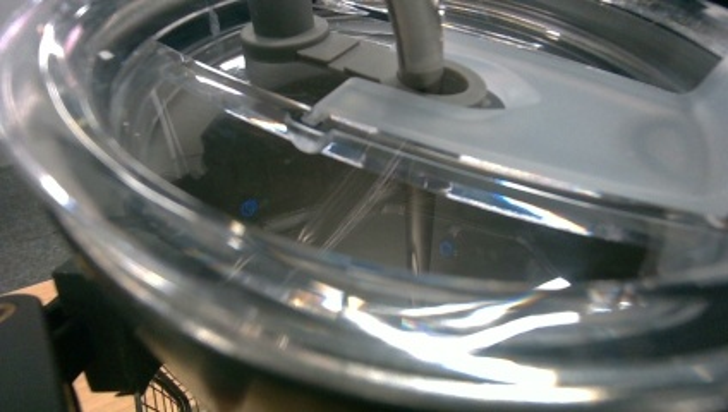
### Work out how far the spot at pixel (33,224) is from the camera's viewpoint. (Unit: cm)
It's 112 cm away.

